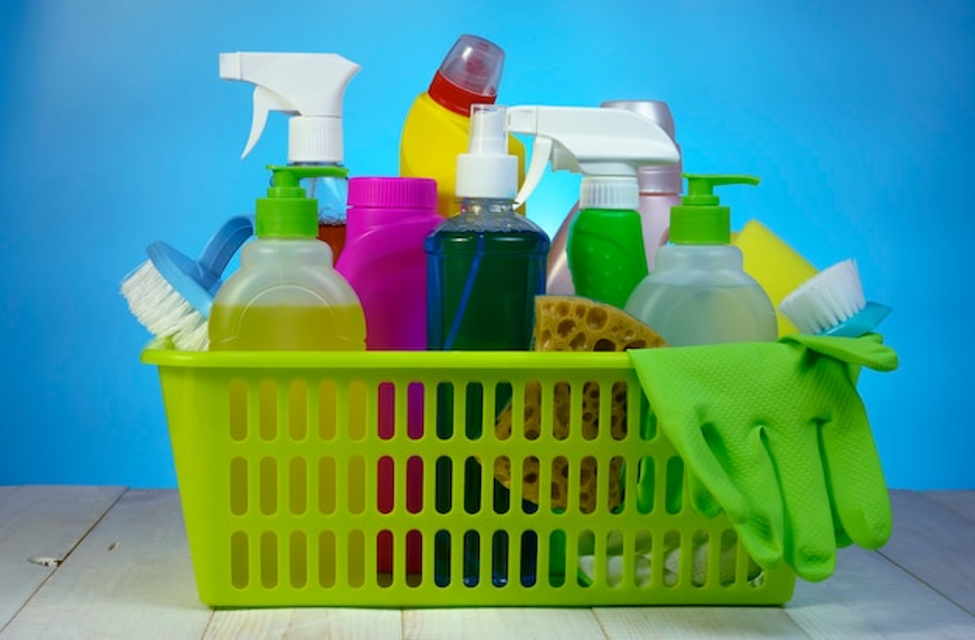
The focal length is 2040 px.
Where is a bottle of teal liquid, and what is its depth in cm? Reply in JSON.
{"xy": [482, 310], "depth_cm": 104.5}
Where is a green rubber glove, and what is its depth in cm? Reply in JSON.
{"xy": [777, 441], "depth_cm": 100.6}
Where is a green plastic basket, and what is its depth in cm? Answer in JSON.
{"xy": [436, 483], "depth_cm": 106.5}
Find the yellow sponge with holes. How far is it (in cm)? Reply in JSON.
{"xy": [584, 338], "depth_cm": 102.2}
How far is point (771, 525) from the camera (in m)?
0.98
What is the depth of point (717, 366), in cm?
100.3
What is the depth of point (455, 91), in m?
1.14
